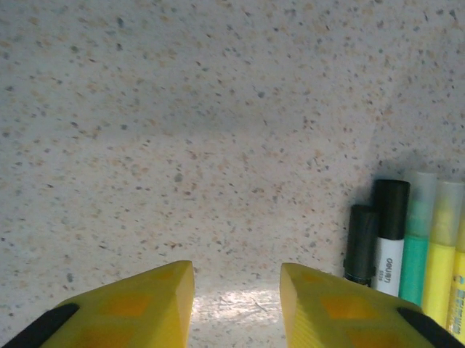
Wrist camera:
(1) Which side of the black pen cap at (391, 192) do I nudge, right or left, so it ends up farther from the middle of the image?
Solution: left
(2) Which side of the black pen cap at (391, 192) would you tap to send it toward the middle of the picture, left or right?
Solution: right
